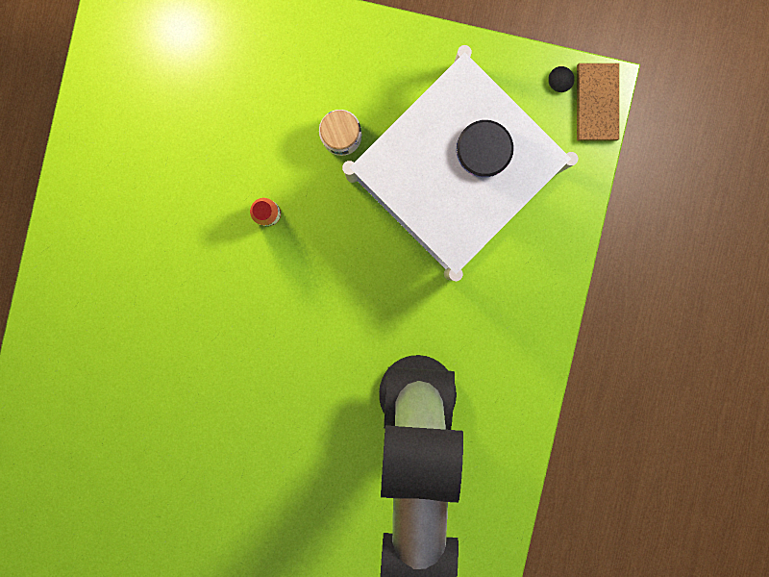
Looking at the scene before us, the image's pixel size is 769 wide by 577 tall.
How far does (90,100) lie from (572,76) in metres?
0.793

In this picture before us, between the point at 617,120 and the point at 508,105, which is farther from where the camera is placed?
the point at 617,120

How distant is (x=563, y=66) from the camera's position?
2.752m

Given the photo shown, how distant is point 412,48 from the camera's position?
9.124ft

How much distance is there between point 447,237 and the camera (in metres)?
2.552

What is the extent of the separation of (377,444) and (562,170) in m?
0.545

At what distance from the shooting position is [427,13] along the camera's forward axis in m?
3.533

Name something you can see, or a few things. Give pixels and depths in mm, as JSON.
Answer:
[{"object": "can", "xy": [484, 148], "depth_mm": 2516}, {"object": "box", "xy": [598, 102], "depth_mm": 2747}]

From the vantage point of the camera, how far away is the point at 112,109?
2783 millimetres

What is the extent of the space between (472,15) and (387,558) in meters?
1.550

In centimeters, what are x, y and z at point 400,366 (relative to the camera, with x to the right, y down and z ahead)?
(2.6, 12.8, 275.2)

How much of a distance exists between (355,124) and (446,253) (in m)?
0.272

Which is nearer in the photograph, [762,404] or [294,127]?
[294,127]

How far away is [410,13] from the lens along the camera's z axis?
9.122 ft

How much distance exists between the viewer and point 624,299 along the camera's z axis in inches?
139.33

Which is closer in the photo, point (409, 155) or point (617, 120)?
point (409, 155)

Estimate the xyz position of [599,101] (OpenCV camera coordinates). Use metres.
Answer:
(0.350, -0.305, 2.747)

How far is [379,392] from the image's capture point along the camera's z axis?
108.50 inches
